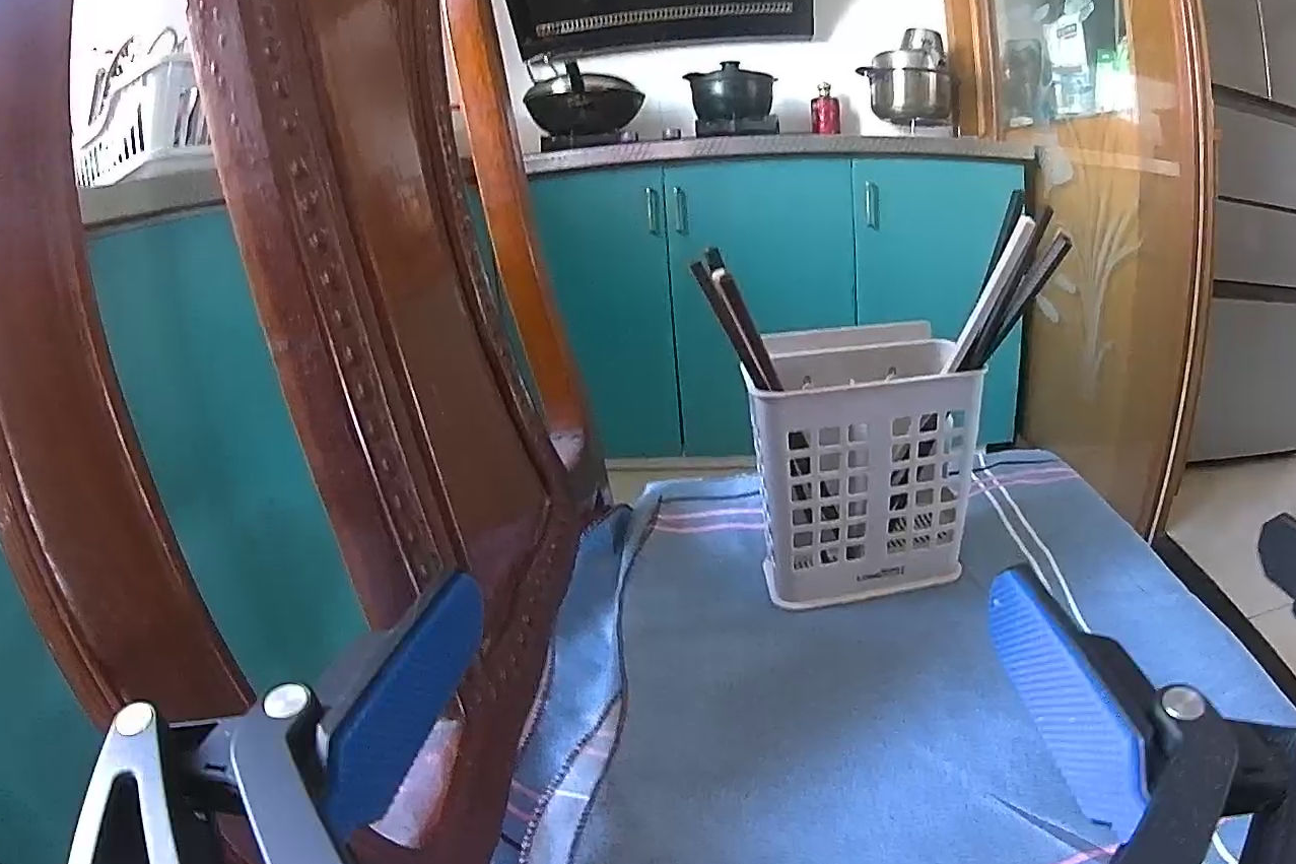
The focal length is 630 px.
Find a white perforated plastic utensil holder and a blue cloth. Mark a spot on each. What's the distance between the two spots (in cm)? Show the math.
White perforated plastic utensil holder: pixel (864, 445), depth ≈ 36.2 cm
Blue cloth: pixel (819, 821), depth ≈ 23.4 cm
Offset across the image ≈ 16.9 cm
Depth offset = 36.2 − 23.4 = 12.8 cm
Distance = √(offset across the image² + depth offset²) = √(16.9² + 12.8²) = 21.2 cm
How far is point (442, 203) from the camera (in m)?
0.29
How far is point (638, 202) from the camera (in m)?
1.34
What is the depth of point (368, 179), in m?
0.22
